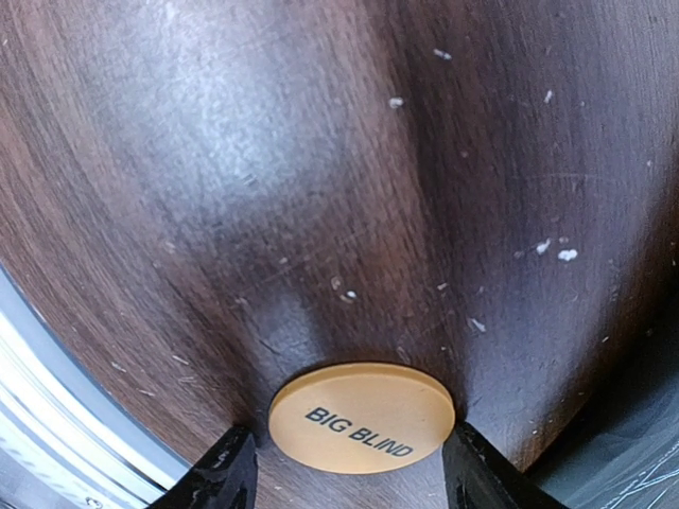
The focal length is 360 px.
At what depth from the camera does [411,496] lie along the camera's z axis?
0.377 feet

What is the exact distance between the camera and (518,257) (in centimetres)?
6.3

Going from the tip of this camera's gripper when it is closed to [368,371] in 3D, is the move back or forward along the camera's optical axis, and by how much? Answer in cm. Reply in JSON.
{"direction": "back", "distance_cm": 1.7}

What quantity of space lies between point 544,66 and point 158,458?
0.15m

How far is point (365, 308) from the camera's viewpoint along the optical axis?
0.224 feet

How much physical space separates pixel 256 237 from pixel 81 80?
0.04 meters

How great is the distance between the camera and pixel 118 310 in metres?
0.07

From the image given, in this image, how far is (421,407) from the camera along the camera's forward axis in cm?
7.9

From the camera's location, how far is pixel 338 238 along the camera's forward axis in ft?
0.20

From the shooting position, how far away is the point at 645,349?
0.07m

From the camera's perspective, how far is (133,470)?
111 millimetres

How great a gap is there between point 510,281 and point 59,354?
0.384ft

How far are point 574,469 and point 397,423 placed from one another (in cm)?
7.0

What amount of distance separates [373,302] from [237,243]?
0.090ft

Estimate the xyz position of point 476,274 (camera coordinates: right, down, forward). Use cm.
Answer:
(2.5, 0.4, 6.5)

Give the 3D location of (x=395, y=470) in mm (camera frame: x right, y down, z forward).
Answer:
(17, 71, 103)

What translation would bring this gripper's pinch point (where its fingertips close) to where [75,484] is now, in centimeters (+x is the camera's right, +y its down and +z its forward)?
(-14.2, 6.6, 3.2)

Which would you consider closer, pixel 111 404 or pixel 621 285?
pixel 621 285

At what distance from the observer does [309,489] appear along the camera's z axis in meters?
0.11

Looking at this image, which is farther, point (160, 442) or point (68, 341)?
point (160, 442)

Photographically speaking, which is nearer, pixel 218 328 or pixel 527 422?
pixel 218 328

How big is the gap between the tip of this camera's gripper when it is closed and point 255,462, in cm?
3.1

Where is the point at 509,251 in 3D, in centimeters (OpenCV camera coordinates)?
(3.1, 0.0, 6.2)

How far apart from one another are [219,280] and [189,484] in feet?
0.15

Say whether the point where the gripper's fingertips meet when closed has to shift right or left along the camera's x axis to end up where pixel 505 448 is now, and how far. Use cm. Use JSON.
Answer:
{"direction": "right", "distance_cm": 5.1}
